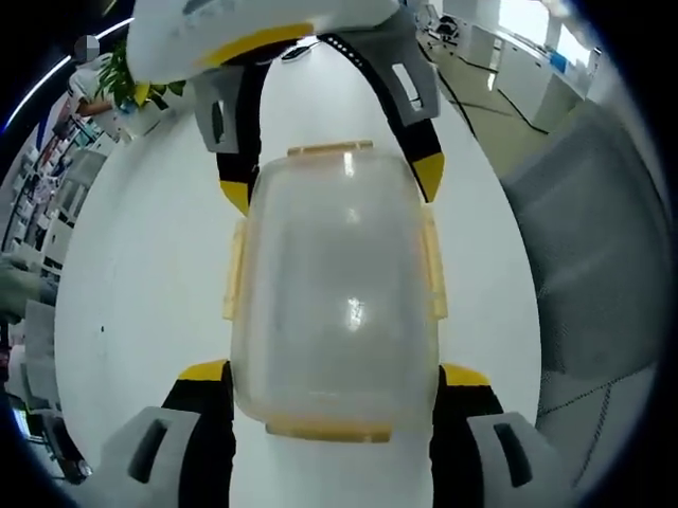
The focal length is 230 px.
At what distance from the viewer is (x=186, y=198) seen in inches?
10.06

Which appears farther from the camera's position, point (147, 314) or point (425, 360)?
point (147, 314)

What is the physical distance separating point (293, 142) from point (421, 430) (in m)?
0.339

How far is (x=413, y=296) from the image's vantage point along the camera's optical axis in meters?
0.108

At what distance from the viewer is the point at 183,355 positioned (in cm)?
17.9

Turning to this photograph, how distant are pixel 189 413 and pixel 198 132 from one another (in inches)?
18.19

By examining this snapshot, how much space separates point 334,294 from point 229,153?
0.345ft

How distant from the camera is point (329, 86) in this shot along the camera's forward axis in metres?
0.310

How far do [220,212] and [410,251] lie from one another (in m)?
0.215

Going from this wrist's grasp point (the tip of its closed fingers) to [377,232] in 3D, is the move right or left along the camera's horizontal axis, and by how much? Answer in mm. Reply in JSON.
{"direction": "right", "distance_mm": 27}

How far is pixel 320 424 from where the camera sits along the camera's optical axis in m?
0.088

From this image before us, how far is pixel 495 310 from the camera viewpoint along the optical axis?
157mm

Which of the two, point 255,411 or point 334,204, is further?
point 334,204

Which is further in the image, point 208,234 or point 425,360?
point 208,234

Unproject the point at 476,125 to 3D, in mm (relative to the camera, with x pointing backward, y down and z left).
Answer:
(-1214, -1044, -1078)

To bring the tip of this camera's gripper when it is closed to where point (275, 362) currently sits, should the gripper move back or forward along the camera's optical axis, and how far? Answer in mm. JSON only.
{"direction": "back", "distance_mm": 22}

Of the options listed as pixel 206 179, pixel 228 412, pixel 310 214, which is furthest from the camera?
pixel 206 179

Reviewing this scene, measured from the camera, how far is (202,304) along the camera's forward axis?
0.643 feet

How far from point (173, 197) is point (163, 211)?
2.5 cm

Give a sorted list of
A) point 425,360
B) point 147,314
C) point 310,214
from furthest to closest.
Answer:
1. point 147,314
2. point 310,214
3. point 425,360

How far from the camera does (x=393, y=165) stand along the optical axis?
0.138 metres

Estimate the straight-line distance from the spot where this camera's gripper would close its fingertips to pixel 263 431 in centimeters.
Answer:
11.5

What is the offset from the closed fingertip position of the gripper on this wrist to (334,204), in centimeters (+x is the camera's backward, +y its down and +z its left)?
(-0.7, -8.5, -0.2)

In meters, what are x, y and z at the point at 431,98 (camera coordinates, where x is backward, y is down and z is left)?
(-0.084, -0.083, -0.049)

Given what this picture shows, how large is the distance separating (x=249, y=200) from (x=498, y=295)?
0.724ft

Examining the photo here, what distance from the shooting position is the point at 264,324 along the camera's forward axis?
0.365ft

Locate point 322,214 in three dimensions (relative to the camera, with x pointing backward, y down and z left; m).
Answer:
(-0.131, -0.028, 0.007)
